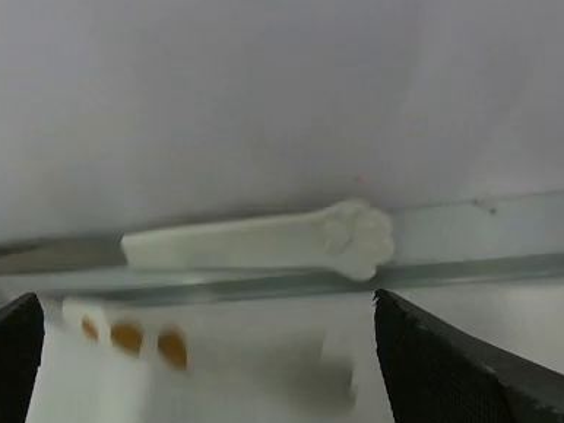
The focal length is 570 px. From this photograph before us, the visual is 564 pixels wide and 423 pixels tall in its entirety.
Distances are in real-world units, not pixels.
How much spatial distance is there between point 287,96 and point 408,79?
29 mm

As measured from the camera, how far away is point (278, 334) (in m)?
0.18

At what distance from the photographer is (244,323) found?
183 millimetres

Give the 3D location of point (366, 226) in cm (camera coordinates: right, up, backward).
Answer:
(2.7, -0.5, -18.8)

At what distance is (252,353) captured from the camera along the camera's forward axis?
17.8cm

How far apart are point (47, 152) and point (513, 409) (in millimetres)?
137

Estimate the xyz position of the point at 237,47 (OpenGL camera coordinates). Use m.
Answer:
(-0.010, 0.037, -0.131)

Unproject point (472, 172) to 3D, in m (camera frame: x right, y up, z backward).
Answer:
(0.057, 0.011, -0.179)

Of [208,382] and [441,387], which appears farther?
[208,382]

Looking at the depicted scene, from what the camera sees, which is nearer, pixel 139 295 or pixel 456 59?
pixel 456 59

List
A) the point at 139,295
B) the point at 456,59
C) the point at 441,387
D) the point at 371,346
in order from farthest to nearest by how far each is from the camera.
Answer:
the point at 139,295 > the point at 371,346 > the point at 456,59 > the point at 441,387

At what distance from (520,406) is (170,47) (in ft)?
0.33

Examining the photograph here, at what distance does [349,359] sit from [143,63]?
0.337ft

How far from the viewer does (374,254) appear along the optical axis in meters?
0.19

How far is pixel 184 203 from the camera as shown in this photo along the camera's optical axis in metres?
0.19

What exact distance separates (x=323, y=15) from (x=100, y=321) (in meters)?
0.13

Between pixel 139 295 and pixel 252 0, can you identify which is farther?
pixel 139 295

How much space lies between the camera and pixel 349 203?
0.627 feet

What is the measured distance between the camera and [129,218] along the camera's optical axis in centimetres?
19.8

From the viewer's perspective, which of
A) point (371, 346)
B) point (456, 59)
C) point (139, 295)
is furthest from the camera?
point (139, 295)

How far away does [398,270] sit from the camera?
18.6 centimetres

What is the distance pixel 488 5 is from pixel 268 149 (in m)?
0.07

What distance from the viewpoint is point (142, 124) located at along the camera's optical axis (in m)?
0.15
